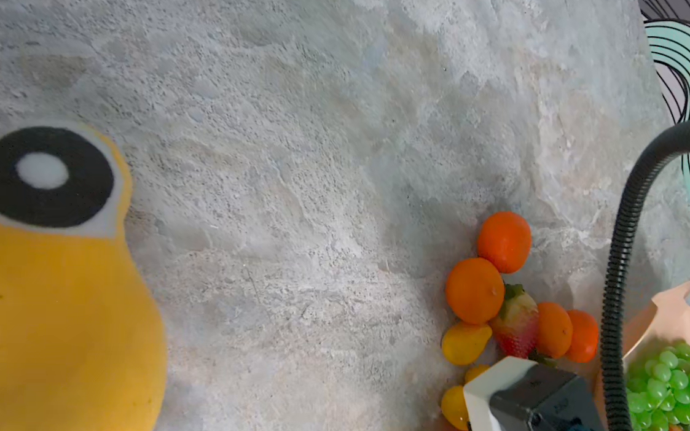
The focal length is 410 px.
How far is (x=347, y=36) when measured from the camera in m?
0.241

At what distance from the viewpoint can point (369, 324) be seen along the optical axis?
9.92 inches

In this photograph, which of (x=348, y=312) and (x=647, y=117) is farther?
(x=647, y=117)

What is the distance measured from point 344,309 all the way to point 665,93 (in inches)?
21.57

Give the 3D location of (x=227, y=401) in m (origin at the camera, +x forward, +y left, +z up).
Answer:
(0.211, 0.055, -0.085)

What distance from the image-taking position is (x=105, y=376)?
0.401ft

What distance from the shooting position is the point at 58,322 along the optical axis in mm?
116

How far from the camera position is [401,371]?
0.265 meters

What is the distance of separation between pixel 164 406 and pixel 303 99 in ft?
0.500

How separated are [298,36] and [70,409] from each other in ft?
0.589

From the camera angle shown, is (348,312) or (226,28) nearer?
(226,28)

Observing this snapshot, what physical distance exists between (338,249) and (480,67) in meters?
0.169

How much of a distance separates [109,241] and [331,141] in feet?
0.419

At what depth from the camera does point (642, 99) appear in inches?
17.26

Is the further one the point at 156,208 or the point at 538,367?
the point at 156,208

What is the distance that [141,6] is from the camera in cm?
19.2

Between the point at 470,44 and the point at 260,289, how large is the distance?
0.214 m

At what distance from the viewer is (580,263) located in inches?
14.88

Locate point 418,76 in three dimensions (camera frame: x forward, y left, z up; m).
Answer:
(0.268, -0.050, 0.084)

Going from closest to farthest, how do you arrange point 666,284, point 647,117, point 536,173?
point 536,173 < point 647,117 < point 666,284

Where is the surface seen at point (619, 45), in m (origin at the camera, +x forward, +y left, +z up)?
(0.406, -0.294, 0.170)

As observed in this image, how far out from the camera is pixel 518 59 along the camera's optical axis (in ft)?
1.051

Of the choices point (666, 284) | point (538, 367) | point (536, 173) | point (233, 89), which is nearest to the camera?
point (538, 367)
